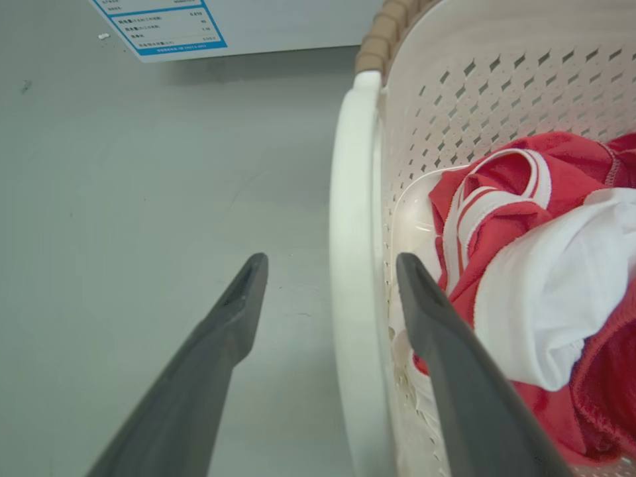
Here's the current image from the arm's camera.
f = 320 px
The z-distance from the camera to point (42, 313) is 26.0 cm.
Point (606, 135) sits 19.6 cm from the camera.
Taking point (627, 456) as the reference, point (88, 63) is farther away by 19.7 cm.
The depth of point (240, 222) is 26.7 cm.
The depth at point (80, 58) is 32.6 cm.
